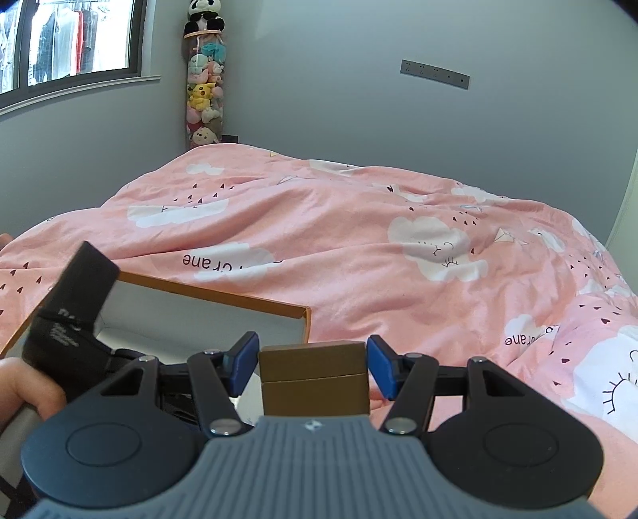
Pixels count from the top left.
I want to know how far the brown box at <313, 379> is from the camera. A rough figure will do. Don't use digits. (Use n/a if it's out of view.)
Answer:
twelve centimetres
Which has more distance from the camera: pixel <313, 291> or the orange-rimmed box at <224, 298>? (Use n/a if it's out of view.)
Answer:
pixel <313, 291>
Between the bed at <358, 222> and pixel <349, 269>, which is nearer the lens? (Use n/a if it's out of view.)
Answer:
pixel <349, 269>
